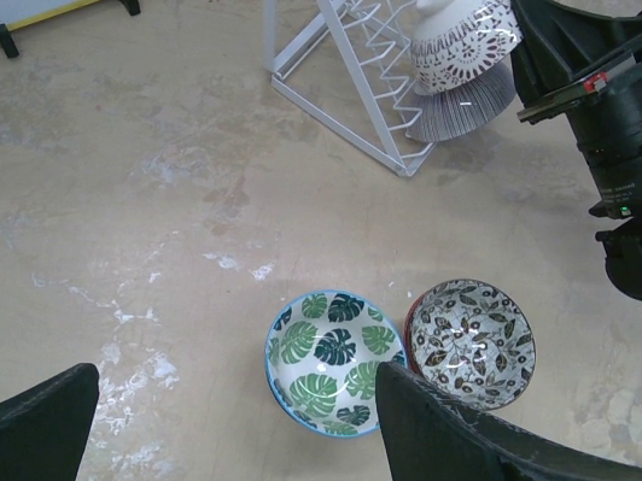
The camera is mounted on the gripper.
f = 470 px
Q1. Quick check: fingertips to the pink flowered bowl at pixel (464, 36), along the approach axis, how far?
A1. 326 millimeters

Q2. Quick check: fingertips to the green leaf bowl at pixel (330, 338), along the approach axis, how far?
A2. 182 millimeters

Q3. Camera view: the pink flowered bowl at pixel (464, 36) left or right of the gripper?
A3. right

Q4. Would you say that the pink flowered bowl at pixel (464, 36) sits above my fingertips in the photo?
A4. yes

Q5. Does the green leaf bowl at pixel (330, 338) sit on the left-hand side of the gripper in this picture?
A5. no

